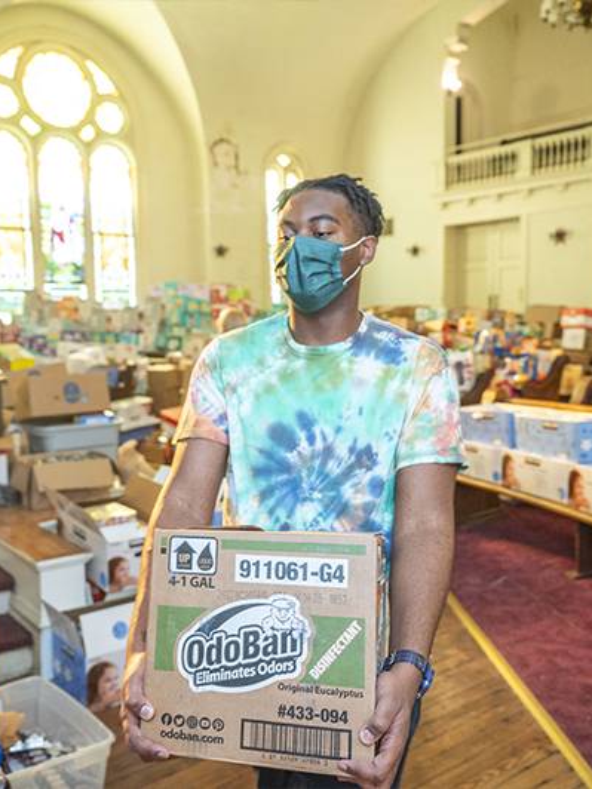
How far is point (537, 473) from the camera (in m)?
4.17
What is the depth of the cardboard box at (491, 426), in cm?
464.8
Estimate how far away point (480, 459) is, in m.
4.62
